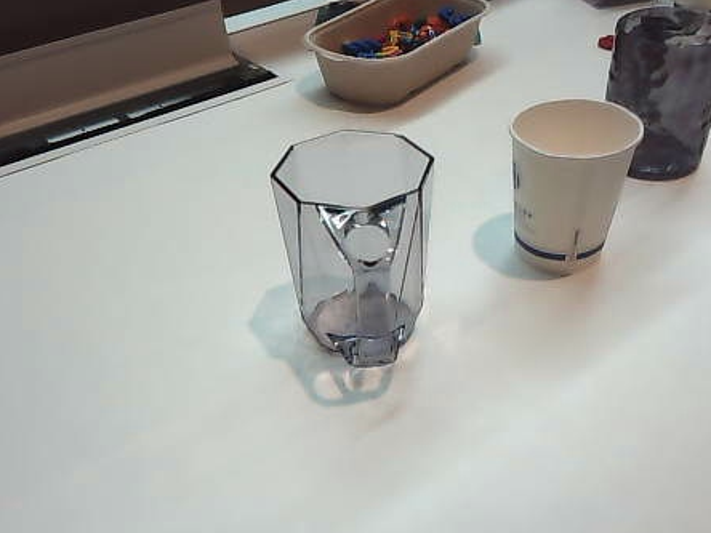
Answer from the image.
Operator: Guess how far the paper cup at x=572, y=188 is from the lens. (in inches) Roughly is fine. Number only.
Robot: 16
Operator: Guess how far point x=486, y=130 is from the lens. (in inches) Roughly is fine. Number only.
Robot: 24
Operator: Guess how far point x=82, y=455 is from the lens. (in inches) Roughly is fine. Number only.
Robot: 14
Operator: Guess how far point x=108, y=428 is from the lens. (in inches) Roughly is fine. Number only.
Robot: 14
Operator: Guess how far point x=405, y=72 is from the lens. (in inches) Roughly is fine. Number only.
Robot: 25
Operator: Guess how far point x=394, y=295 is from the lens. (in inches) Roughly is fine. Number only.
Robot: 13
